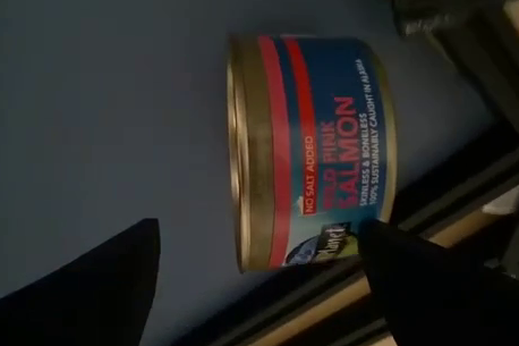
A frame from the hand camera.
**Question:** how far do I still have to push forward to be even with the blue-labelled salmon tin at pixel x=309, y=150
(Unit: cm) Tell me briefly.
**Answer:** About 0.7 centimeters.

**Question:** Need the vertical delta between the gripper's pointing axis and the blue-labelled salmon tin at pixel x=309, y=150 in gripper coordinates. (Unit: cm) Tell me briefly.
**Answer:** Estimate: 2.3 centimeters up.

**Question:** If I wanted my jaws lined up with the blue-labelled salmon tin at pixel x=309, y=150, how far would I slide sideways? (Unit: cm) Tell me briefly.
**Answer:** Around 1.3 centimeters to the right.

